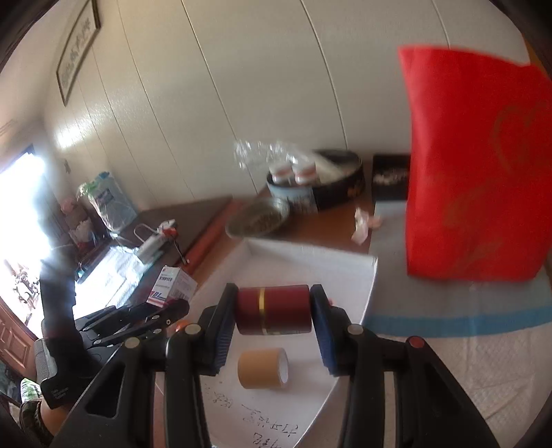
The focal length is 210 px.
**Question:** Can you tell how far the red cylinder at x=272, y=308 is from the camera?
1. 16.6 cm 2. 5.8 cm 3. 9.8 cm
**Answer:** 3. 9.8 cm

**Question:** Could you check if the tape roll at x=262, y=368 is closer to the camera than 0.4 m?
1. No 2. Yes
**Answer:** 2. Yes

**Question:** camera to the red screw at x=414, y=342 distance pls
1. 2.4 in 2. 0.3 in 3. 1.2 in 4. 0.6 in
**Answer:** 1. 2.4 in

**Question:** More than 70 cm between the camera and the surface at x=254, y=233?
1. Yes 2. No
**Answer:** 2. No

